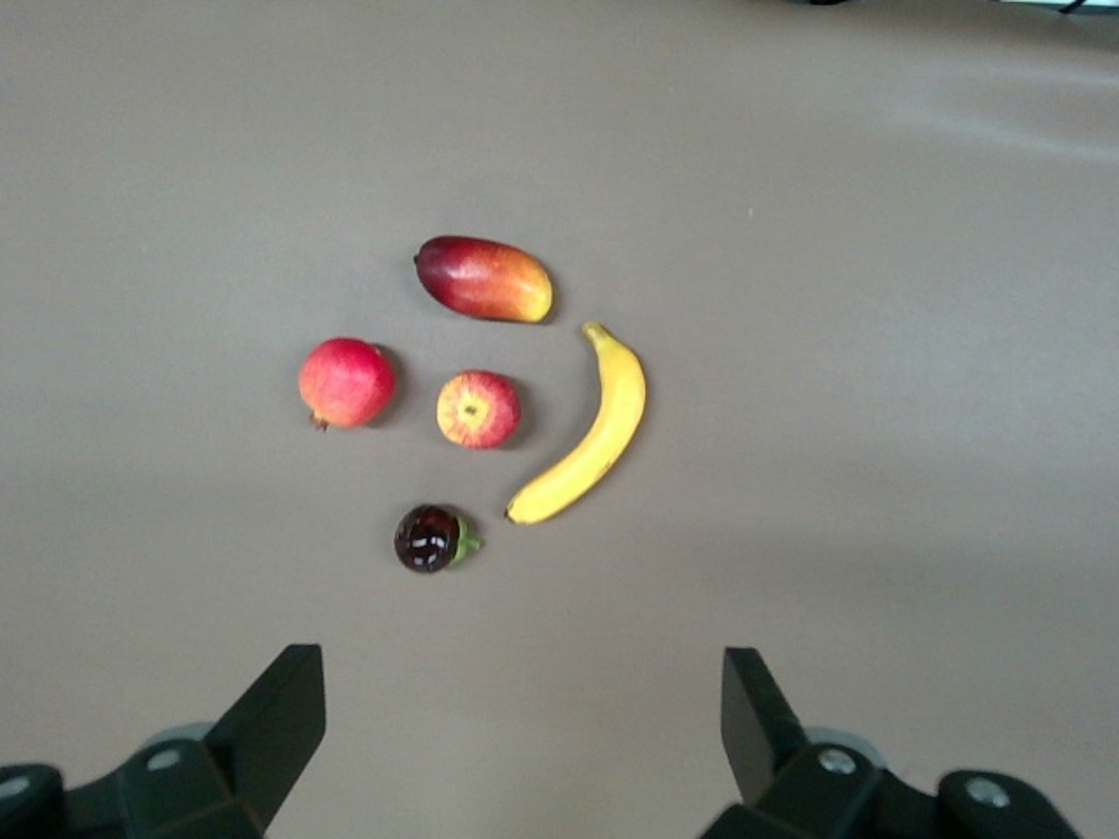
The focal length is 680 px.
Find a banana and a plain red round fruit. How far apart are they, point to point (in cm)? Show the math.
Banana: pixel (562, 485), depth ≈ 58.6 cm
Plain red round fruit: pixel (347, 380), depth ≈ 57.5 cm
Offset in the image plane ≈ 20.4 cm
Depth offset = 58.6 − 57.5 = 1.1 cm
Straight-line distance = √(offset in the image plane² + depth offset²) = √(20.4² + 1.1²) = 20.4 cm
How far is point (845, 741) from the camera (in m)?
0.580
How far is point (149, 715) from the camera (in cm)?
68.1
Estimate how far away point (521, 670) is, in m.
0.643
